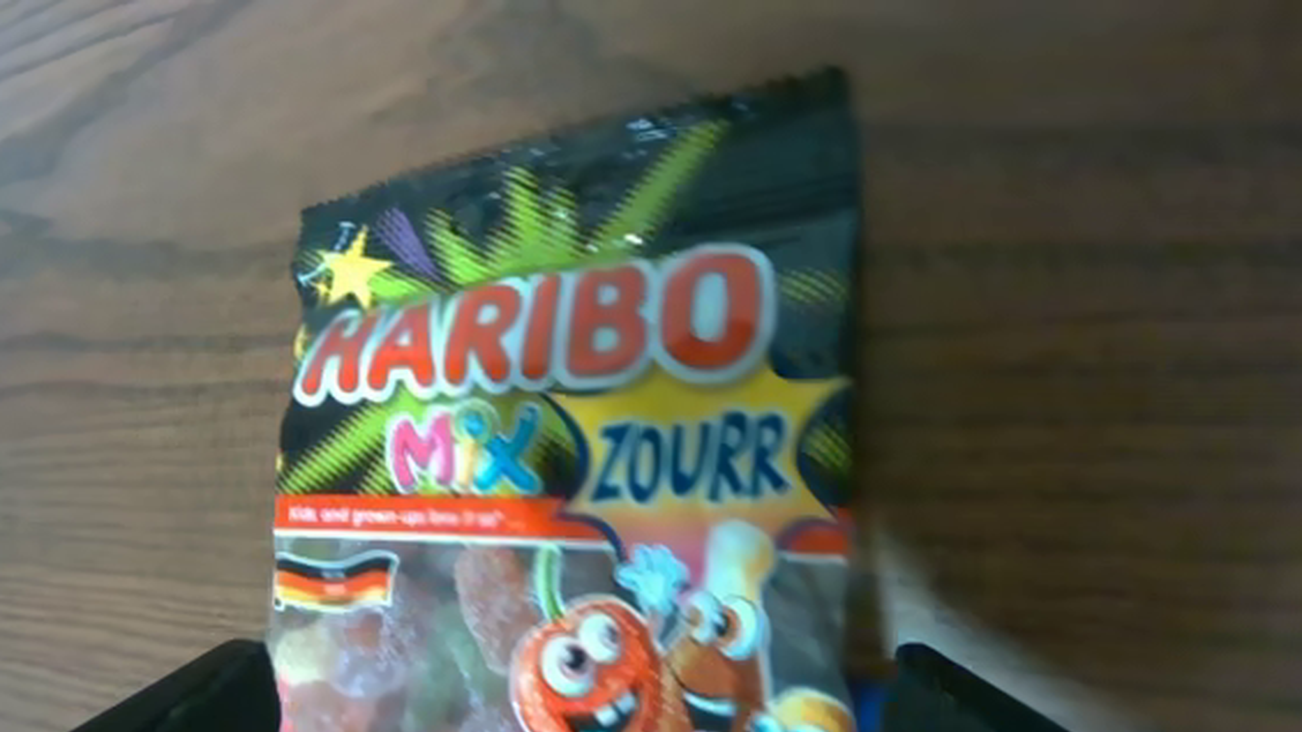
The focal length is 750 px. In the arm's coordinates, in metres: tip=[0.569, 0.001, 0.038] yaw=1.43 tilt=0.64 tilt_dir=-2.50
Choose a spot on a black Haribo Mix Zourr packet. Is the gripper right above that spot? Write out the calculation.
Black Haribo Mix Zourr packet: at (566, 462)
Going straight down, the gripper lands at: (631, 634)
Gap right in the image ≈ -0.014 m
Gap up in the image ≈ 0.025 m
Image right, in the arm's axes = (cos(yaw), sin(yaw)) = (cos(1.43), sin(1.43)) = (0.140, 0.990)
Image up, in the arm's axes = (-sin(yaw), cos(yaw)) = (-0.990, 0.140)
Move = gap right × image right + gap up × image up = -0.014 × (0.140, 0.990) + 0.025 × (-0.990, 0.140) = (-0.027, -0.010) m
New position = tip + move = (0.569, 0.001) + (-0.027, -0.010) = (0.542, -0.009) m
Length of the move = √((-0.027)² + (-0.010)²) = 0.029 m
Lined up (within 0.02 m)? 0.029 ≥ 0.02, so no
